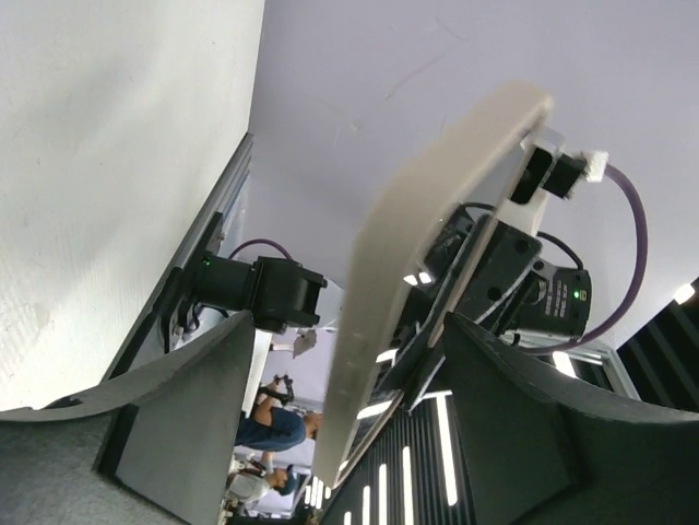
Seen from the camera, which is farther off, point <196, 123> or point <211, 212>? point <211, 212>
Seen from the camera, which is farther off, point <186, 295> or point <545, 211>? point <545, 211>
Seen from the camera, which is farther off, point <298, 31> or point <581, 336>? point <298, 31>
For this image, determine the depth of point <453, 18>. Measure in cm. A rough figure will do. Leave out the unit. 59
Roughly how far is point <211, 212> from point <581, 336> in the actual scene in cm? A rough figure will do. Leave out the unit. 44
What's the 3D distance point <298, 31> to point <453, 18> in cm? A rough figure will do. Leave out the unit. 22
